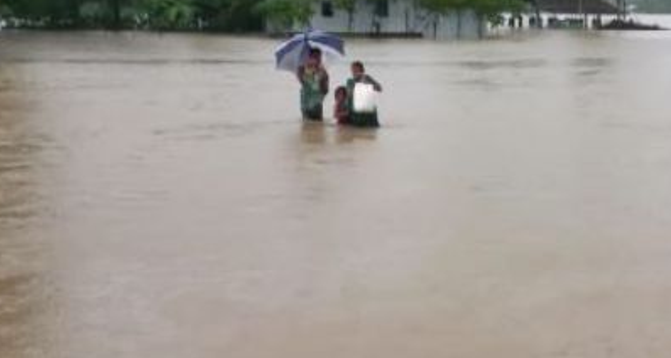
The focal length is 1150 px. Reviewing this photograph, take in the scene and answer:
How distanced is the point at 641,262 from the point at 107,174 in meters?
6.02

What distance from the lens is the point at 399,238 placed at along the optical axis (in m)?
8.45

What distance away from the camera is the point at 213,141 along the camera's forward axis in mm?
14675

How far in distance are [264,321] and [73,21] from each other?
69.8 metres

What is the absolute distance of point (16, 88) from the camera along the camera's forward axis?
24.1 m

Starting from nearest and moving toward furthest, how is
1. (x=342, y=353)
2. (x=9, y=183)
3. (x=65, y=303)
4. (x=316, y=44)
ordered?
(x=342, y=353)
(x=65, y=303)
(x=9, y=183)
(x=316, y=44)

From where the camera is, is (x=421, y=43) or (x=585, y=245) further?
(x=421, y=43)

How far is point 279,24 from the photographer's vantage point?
209 feet

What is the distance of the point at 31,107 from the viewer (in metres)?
19.6

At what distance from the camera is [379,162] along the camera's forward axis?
12.6 m

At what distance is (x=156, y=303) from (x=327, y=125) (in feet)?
31.9

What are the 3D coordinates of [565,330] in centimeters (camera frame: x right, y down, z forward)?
(122, 80, 600)

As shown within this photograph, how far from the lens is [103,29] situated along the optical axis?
74077 millimetres

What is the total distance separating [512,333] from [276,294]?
61.6 inches

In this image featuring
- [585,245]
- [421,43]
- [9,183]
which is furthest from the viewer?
[421,43]

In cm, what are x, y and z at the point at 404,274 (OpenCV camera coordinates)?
(45, 61, 734)

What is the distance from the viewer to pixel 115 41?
54717 mm

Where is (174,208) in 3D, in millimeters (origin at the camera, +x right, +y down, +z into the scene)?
(-1348, 249, 9750)

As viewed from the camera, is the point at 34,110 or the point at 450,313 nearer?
the point at 450,313

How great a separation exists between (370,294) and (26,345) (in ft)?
6.61

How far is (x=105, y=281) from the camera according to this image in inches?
284

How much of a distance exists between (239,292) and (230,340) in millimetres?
984
